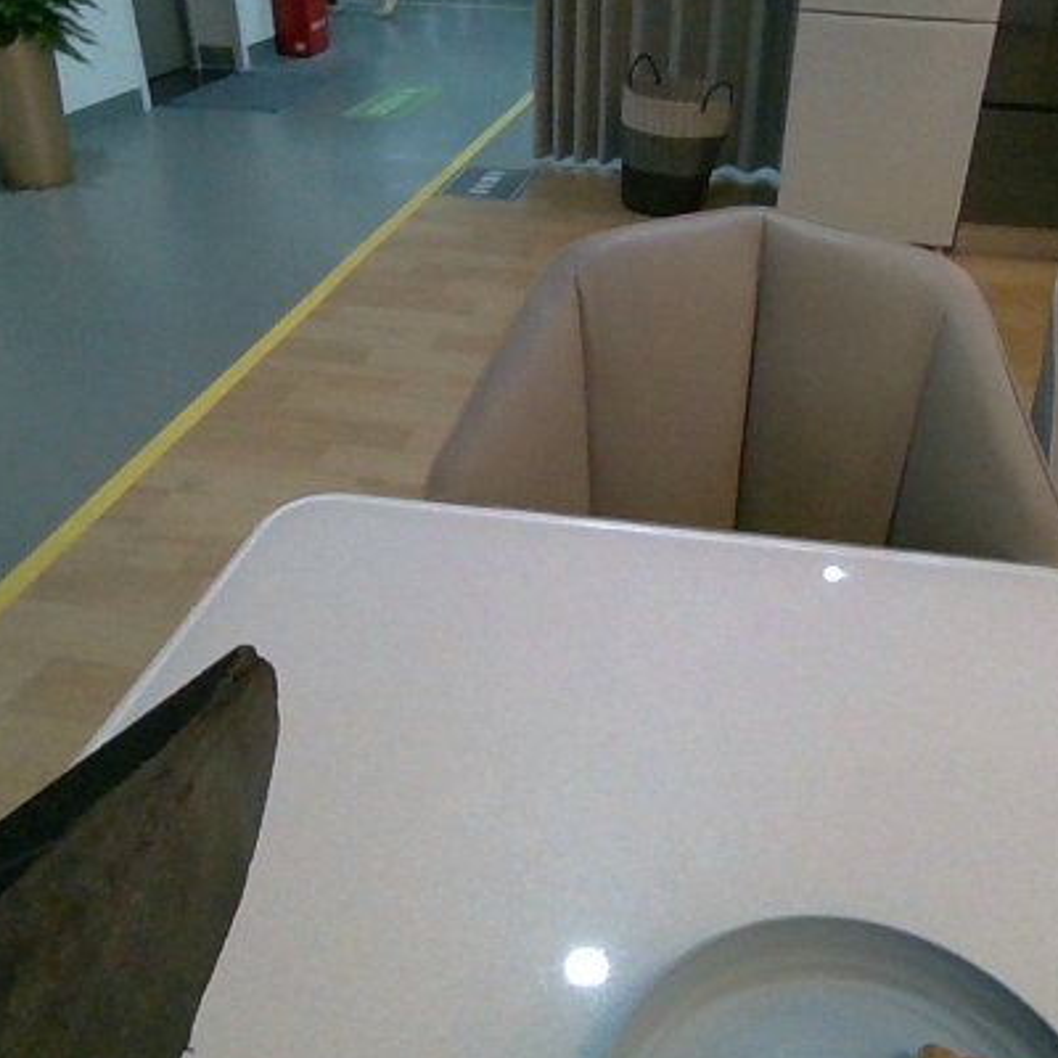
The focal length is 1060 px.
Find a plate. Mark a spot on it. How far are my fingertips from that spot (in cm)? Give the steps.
Where the fingertips would meet: pixel (702, 692), depth ≈ 10.2 cm
Plate: pixel (797, 1011), depth ≈ 44.3 cm
Forward = object depth − fingertip depth = 44.3 − 10.2 = 34.1 cm
Right of the fingertips ≈ 7.0 cm
Down from the fingertips ≈ 20.7 cm
Straight-line distance = √(forward² + right² + down²) = √(34.1² + 7.0² + 20.7²) = 40.5 cm
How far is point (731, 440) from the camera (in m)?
0.840
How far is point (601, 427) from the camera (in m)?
0.834
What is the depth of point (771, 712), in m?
0.622
